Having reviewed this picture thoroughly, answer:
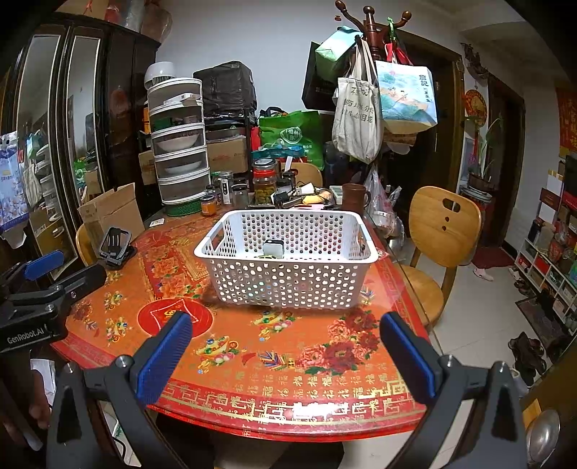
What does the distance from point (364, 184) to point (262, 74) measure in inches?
44.57

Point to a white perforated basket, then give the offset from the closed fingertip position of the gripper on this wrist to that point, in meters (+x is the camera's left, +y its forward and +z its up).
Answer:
[289,285], offset (-0.004, 0.239, -0.027)

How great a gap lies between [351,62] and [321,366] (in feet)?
3.87

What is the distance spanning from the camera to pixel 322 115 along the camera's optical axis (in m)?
1.28

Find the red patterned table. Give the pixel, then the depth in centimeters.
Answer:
(274, 364), 31.3 centimeters

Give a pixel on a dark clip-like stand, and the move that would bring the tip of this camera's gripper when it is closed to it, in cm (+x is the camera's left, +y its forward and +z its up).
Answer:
[114, 247], offset (54.1, 41.8, 3.8)

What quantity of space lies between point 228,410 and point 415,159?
1.39m

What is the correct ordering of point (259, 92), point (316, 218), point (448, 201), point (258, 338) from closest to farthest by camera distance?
point (258, 338)
point (316, 218)
point (448, 201)
point (259, 92)

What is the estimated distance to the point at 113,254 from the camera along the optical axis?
545 mm

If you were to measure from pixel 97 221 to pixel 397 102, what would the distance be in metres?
1.20

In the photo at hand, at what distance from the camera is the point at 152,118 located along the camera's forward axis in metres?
0.68

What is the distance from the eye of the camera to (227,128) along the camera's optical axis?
43.79 inches

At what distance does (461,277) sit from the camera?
1.58 meters

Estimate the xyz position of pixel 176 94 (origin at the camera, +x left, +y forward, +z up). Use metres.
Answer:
(0.436, 0.642, 0.608)

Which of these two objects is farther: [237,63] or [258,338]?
[237,63]

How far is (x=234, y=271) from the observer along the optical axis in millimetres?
363

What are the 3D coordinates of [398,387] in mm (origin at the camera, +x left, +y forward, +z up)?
(-169, 253, -210)

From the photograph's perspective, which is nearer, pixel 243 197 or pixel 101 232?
pixel 101 232

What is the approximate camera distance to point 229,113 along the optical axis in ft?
3.65

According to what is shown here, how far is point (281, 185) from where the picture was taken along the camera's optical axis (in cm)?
89.9
